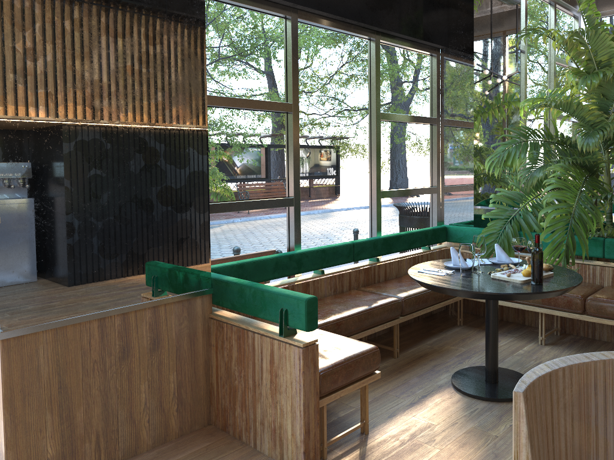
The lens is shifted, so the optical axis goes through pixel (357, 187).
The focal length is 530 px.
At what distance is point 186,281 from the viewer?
290cm

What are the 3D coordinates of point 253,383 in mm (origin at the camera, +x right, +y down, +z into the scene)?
(-539, 1016, 2755)

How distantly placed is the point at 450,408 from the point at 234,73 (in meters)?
2.56

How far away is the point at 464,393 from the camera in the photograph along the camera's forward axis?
11.1 feet

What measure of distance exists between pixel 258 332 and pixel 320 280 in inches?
51.9

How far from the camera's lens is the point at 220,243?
3576 millimetres

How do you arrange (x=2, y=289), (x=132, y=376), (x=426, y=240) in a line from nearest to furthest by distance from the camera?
(x=2, y=289) → (x=132, y=376) → (x=426, y=240)

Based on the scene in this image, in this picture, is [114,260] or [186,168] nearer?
[114,260]

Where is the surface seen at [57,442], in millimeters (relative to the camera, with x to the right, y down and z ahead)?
(-1369, 1164, 2428)

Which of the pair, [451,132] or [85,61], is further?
[451,132]

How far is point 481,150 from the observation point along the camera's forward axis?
5308 mm

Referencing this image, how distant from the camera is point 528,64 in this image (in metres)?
7.10

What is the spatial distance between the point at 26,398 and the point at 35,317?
13.8 inches

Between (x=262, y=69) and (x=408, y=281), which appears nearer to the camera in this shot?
(x=262, y=69)

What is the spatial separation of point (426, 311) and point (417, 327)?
0.61 m

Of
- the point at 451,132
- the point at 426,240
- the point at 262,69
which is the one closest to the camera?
the point at 262,69

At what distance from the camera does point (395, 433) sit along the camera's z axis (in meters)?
2.91

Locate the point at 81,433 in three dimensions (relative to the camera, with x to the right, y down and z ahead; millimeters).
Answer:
(-1301, 1162, 2508)

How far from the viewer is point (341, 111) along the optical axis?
4422 millimetres

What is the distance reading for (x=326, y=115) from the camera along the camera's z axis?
14.1ft

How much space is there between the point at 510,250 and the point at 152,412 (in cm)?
317

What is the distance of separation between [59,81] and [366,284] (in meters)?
2.78

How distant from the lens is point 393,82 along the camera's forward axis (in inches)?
194
